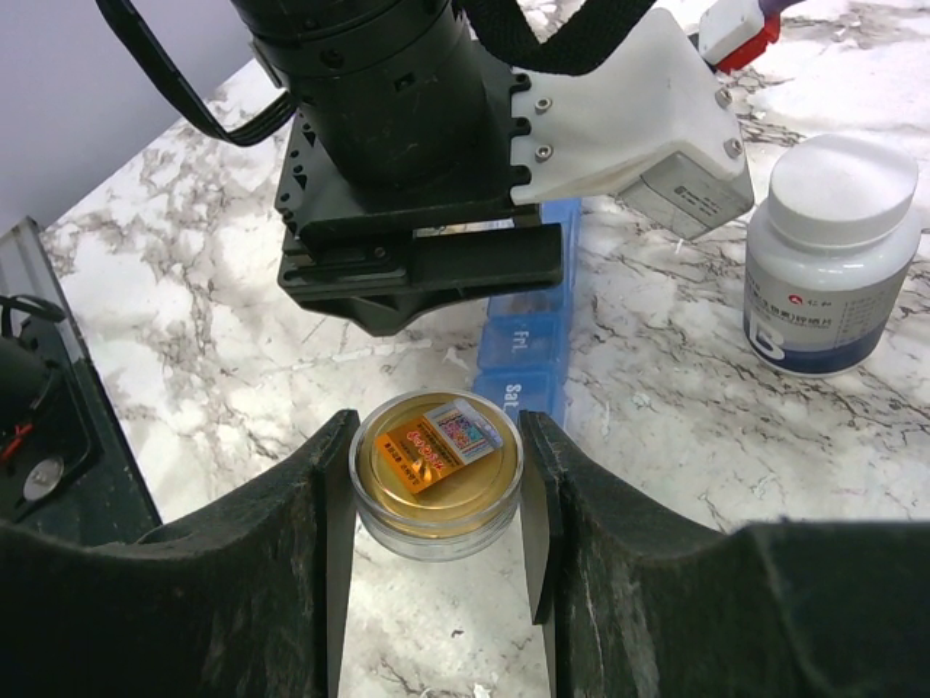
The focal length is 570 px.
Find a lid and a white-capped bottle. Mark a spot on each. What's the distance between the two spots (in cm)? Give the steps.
Lid: pixel (840, 189), depth ≈ 17.0 cm
White-capped bottle: pixel (834, 231), depth ≈ 16.9 cm
Gap in the image plane ≈ 1.3 cm
Depth gap = 17.0 − 16.9 = 0.1 cm
Straight-line distance = √(gap in the image plane² + depth gap²) = √(1.3² + 0.1²) = 1.3 cm
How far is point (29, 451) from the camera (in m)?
0.38
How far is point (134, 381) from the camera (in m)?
0.39
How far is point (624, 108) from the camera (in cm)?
16.3
